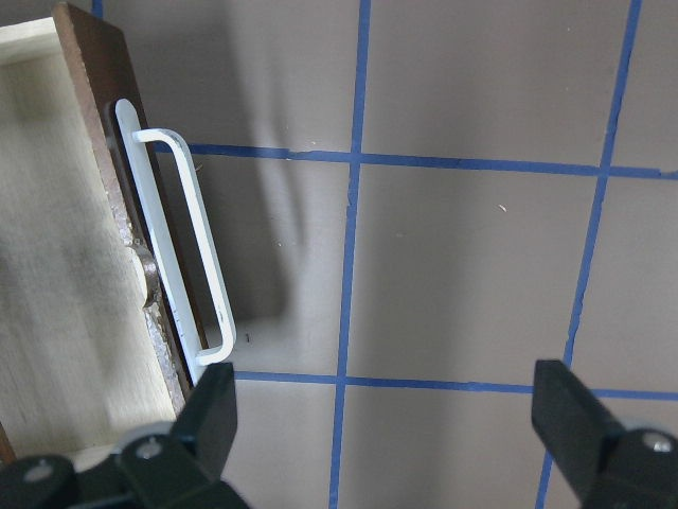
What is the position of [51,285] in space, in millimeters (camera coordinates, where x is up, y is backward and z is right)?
(-27, -408, -245)

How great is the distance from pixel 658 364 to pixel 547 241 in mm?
190

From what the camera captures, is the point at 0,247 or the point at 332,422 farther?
the point at 332,422

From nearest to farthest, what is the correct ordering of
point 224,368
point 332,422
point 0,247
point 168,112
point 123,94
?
point 224,368
point 123,94
point 0,247
point 168,112
point 332,422

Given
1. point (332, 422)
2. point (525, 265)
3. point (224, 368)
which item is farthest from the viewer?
point (332, 422)

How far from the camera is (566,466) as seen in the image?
4.82 inches

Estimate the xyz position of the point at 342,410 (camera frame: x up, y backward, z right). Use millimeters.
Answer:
(-173, -543, -5)

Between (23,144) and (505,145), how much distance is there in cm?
40.7

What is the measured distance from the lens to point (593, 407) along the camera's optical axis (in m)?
0.113

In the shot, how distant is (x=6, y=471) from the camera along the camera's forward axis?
0.094 meters

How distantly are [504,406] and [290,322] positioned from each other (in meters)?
0.251

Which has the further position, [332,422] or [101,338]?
[332,422]

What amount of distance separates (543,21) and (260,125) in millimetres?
271

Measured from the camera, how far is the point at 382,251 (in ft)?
1.624

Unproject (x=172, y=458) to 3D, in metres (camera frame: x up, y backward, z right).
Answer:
(-0.040, -0.096, -0.034)

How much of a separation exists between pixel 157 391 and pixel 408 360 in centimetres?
24.9

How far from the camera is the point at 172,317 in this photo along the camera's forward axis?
0.334m

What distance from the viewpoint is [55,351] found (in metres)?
0.424

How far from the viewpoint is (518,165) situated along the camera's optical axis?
0.472 meters

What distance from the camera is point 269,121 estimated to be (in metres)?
0.462

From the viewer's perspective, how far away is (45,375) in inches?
16.92

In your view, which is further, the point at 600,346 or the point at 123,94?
the point at 600,346

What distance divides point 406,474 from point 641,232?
0.360m
